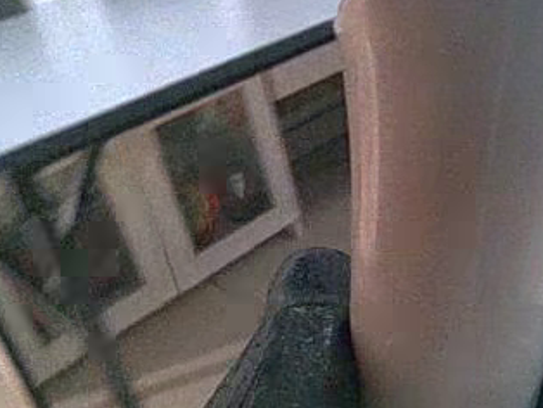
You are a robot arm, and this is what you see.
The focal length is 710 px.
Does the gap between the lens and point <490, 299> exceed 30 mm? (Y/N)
Y.
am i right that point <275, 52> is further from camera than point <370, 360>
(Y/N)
Y.
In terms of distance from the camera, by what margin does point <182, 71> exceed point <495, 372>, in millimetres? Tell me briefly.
Around 591 mm deeper.
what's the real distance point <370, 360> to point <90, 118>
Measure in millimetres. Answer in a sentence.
I get 554 mm.
